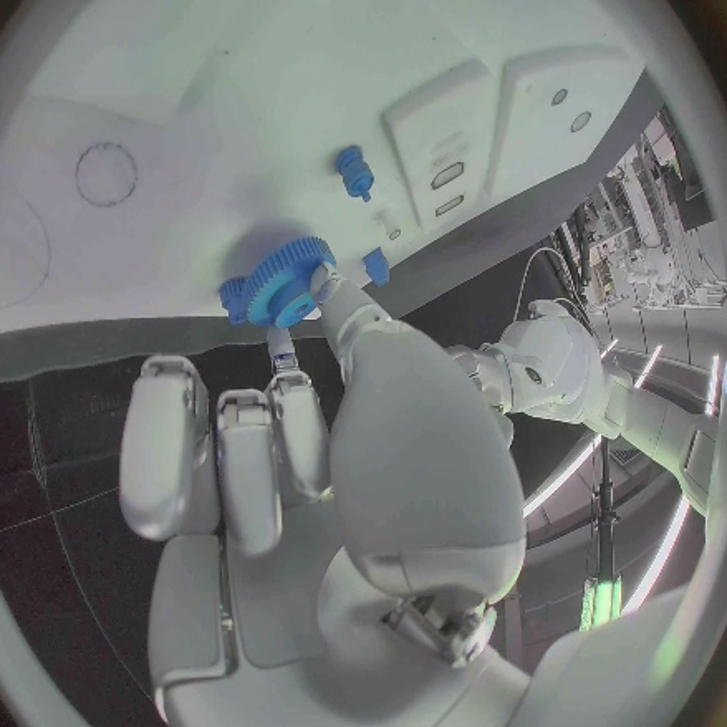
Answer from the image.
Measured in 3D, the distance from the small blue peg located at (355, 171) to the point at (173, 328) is 16.8cm.
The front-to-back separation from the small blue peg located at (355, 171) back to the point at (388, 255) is 13.1cm.
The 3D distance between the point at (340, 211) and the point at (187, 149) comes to 9.2cm.
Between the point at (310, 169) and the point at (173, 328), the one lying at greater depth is the point at (173, 328).
